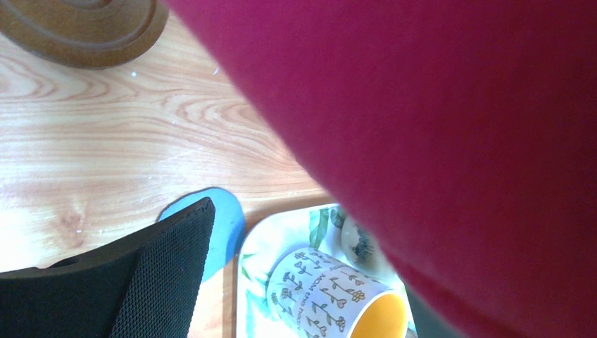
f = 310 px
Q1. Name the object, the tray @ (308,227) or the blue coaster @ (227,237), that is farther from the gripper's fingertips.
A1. tray

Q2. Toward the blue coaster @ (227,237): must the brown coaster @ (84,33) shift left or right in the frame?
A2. right

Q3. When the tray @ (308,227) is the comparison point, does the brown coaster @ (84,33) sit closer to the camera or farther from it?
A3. closer

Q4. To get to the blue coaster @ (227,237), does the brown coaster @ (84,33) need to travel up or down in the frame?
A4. down

